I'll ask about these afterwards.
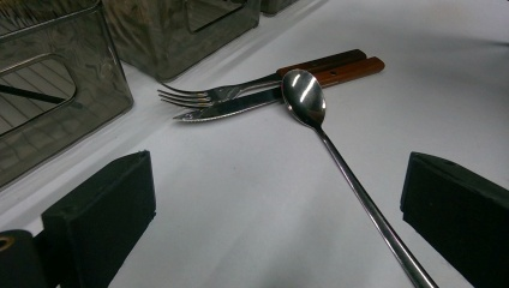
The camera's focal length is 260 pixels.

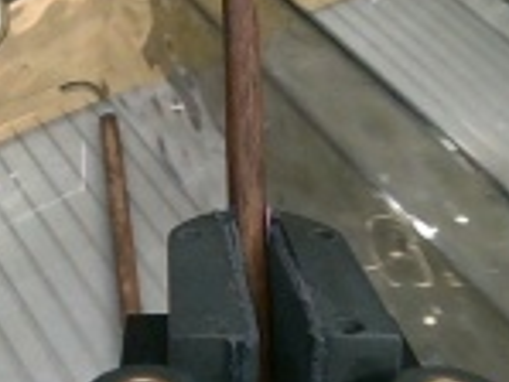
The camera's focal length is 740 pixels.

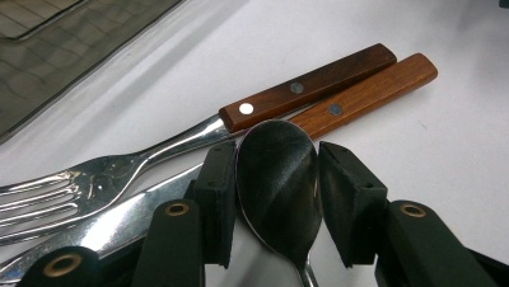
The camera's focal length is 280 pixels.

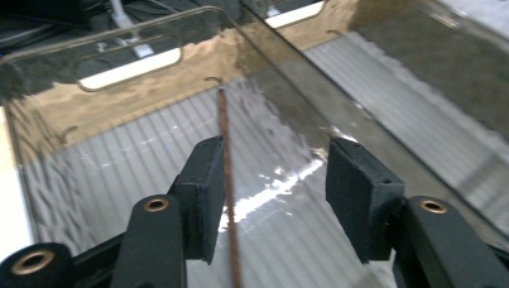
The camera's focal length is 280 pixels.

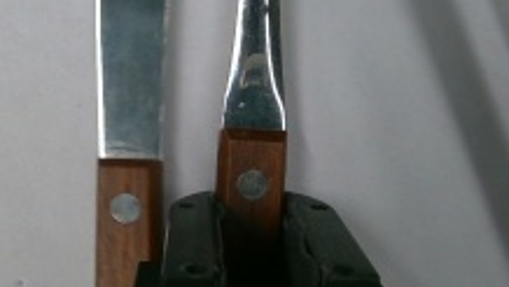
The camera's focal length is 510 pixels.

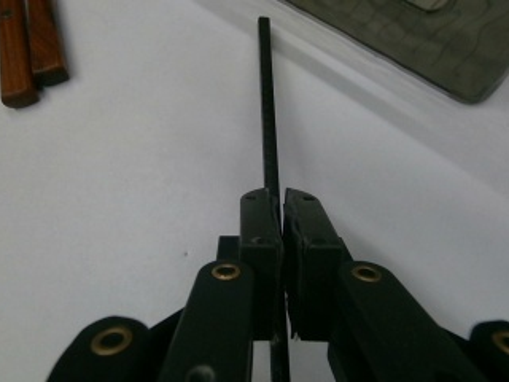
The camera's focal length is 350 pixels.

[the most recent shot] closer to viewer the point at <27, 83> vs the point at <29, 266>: the point at <29, 266>
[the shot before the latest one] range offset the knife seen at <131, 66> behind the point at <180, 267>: 3.4 cm
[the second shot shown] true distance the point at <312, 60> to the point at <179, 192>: 7.2 cm
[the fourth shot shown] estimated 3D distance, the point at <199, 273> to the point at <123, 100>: 15.6 cm
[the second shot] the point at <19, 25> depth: 24.7 cm
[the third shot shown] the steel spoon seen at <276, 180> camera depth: 8.7 cm
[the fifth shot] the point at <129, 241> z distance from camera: 9.6 cm
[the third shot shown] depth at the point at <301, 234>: 8.7 cm
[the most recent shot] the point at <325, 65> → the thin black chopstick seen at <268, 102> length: 4.1 cm
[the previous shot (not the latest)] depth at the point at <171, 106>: 10.7 cm
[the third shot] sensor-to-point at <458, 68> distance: 15.9 cm
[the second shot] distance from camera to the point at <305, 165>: 20.0 cm
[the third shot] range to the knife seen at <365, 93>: 13.2 cm
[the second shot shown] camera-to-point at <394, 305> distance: 19.3 cm
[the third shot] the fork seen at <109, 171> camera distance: 10.9 cm
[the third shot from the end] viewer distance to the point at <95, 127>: 23.1 cm
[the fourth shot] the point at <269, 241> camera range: 19.4 cm
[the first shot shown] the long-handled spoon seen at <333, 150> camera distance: 18.8 cm
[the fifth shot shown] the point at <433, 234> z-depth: 11.1 cm
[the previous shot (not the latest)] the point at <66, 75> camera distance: 10.6 cm
